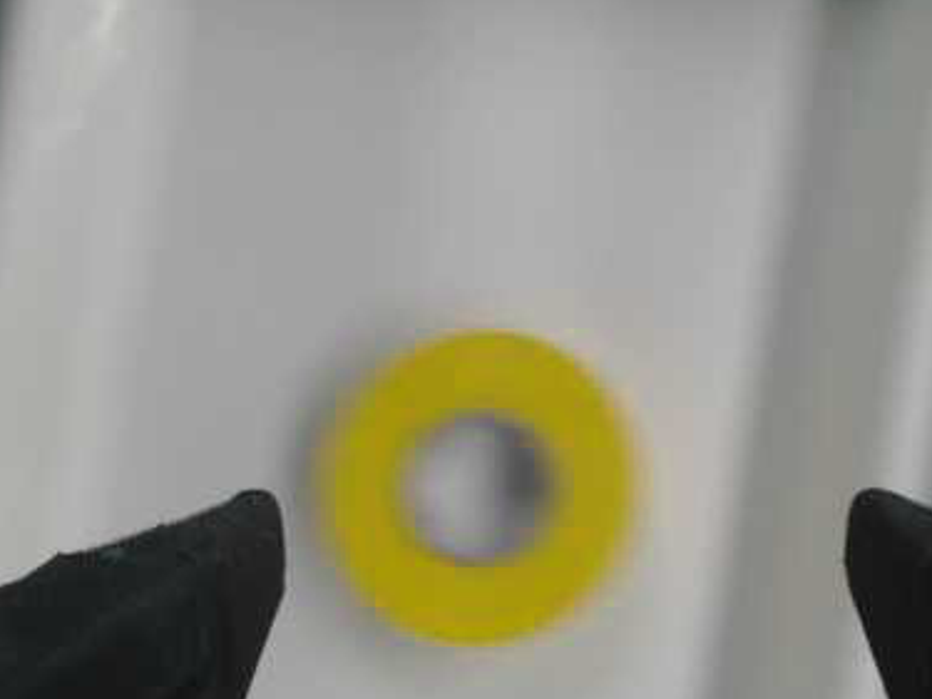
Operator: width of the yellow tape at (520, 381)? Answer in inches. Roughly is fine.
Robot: About 3 inches.
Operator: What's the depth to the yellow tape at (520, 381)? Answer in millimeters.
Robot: About 367 millimeters.
